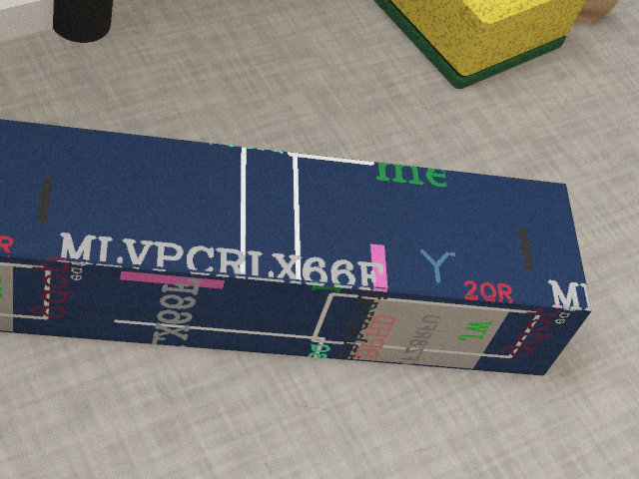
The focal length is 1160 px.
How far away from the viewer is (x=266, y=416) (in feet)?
1.073

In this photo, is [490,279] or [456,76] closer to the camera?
[490,279]

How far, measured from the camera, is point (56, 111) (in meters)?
0.377

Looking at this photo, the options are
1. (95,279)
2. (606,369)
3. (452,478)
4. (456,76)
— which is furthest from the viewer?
(456,76)

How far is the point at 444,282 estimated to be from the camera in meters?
0.319

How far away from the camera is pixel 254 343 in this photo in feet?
1.095

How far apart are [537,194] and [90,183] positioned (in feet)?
0.432

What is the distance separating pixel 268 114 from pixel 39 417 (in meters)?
0.136

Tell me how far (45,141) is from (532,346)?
152mm

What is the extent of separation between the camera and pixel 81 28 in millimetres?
391

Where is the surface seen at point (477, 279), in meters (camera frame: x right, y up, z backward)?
(0.044, -0.011, -0.322)

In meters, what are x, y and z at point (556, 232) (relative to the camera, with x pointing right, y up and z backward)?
(0.070, 0.002, -0.339)

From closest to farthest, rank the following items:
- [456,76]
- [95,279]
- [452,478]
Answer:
1. [95,279]
2. [452,478]
3. [456,76]

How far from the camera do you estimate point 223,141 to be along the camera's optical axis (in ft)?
1.260

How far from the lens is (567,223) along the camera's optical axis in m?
0.342

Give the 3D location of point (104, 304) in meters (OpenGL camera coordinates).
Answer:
(-0.059, -0.018, -0.315)

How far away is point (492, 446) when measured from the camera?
0.337m

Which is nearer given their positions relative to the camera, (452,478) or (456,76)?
(452,478)

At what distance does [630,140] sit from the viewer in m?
0.426

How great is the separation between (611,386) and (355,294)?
97 millimetres

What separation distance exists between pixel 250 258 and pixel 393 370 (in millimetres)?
64

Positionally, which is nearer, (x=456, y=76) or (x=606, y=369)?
(x=606, y=369)

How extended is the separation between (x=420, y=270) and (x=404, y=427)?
0.048 m
